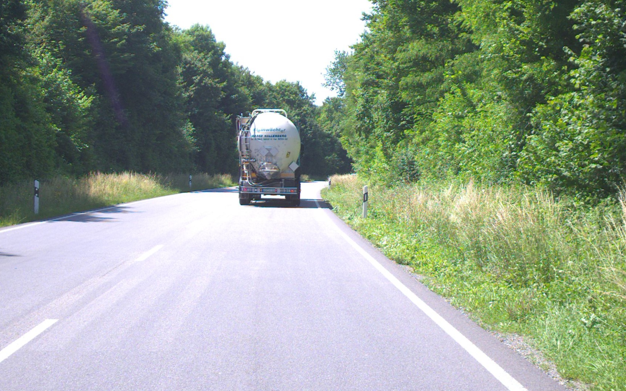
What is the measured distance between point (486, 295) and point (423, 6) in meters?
33.3

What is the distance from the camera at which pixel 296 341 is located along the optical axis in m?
11.2

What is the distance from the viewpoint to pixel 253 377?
9280 mm

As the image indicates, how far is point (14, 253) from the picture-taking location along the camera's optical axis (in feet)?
69.8

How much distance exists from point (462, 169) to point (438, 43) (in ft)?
27.6

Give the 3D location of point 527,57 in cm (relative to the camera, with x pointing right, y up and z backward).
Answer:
(509, 326, -3020)

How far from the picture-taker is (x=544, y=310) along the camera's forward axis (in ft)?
42.5

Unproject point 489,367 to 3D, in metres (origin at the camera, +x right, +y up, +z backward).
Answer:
(1.38, -1.33, -9.96)

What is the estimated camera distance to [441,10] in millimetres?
48938

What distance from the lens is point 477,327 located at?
1237 centimetres

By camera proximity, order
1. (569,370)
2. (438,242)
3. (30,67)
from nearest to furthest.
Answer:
(569,370), (438,242), (30,67)

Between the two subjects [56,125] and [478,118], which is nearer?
[478,118]

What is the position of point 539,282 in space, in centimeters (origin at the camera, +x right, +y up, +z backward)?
(275, -105, -1544)

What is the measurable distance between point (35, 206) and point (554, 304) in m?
24.7

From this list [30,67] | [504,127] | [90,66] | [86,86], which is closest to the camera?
[504,127]

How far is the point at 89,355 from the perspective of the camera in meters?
10.2

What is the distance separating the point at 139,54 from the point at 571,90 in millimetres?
53116

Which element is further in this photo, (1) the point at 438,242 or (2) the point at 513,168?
(2) the point at 513,168

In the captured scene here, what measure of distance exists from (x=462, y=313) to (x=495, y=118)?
24.4 m

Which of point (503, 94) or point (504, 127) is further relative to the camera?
point (503, 94)

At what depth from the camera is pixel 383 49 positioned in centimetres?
6503

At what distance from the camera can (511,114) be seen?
36530 mm

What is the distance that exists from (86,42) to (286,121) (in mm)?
30342
